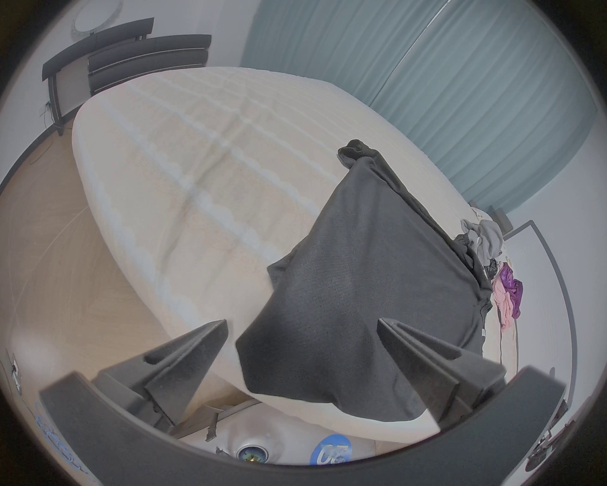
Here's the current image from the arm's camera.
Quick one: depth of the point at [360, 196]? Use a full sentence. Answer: In this image, the depth of the point at [360, 196] is roughly 8.2 inches.
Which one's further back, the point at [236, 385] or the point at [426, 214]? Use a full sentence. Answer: Seen from the camera, of the point at [236, 385] and the point at [426, 214] the further one is the point at [426, 214].
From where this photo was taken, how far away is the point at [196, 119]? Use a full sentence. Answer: The camera sees the point at [196, 119] at a depth of 7.0 inches.
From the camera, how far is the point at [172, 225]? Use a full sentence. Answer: In this image, the depth of the point at [172, 225] is roughly 4.4 inches.
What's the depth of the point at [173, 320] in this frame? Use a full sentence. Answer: From the lens, the point at [173, 320] is about 3.6 inches away.
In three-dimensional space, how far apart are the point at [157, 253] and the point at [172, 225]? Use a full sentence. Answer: The vector from the point at [157, 253] to the point at [172, 225] has a length of 1.0 inches.
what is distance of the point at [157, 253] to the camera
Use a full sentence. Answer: The point at [157, 253] lies at roughly 3.9 inches from the camera.
